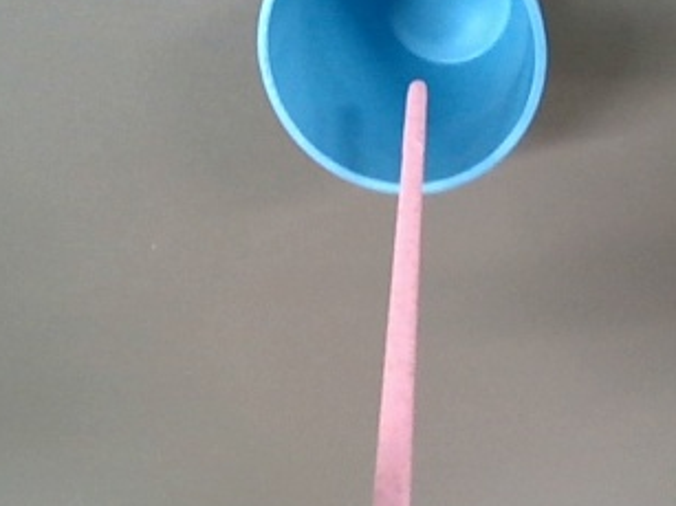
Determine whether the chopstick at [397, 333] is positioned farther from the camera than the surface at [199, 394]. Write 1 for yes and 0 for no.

0

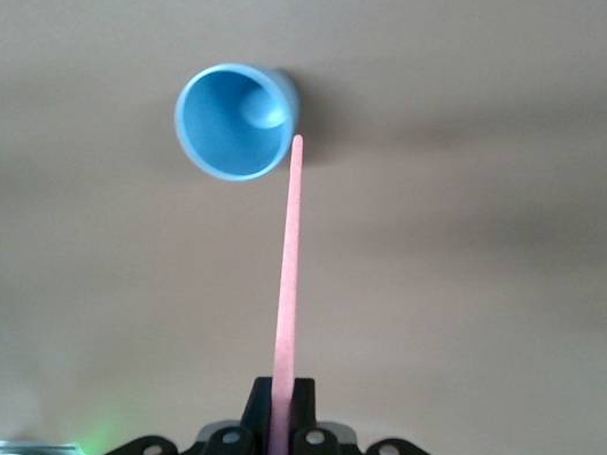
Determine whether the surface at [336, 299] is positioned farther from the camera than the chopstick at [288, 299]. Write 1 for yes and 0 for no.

1

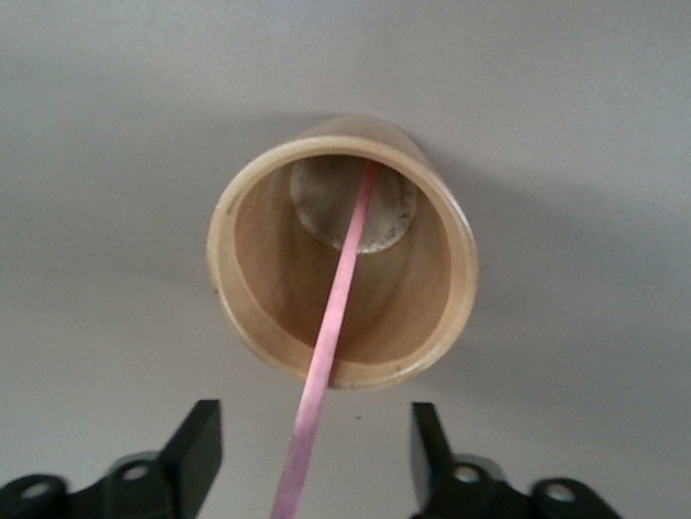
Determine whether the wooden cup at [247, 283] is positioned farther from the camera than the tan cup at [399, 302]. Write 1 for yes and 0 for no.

0

